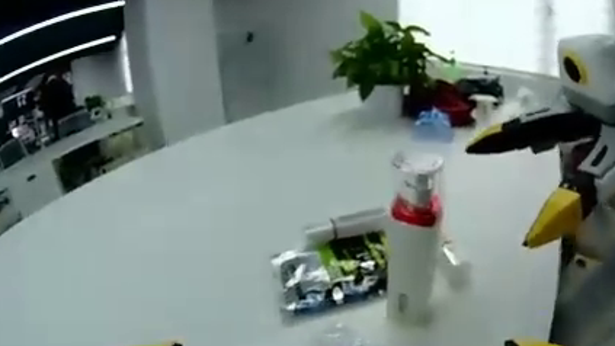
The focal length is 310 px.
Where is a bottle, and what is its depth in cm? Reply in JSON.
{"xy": [415, 220], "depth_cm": 23.3}
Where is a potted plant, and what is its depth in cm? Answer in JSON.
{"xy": [388, 58], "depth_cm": 83.5}
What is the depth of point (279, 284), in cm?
35.7
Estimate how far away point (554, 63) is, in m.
1.538
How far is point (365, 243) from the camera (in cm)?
41.3
